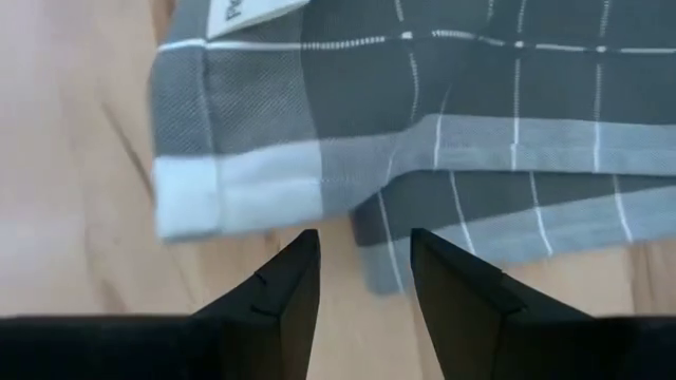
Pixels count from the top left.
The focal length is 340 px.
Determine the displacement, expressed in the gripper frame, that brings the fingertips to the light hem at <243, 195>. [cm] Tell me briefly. It's 3.8 centimeters left, 1.8 centimeters up and 0.1 centimeters back.
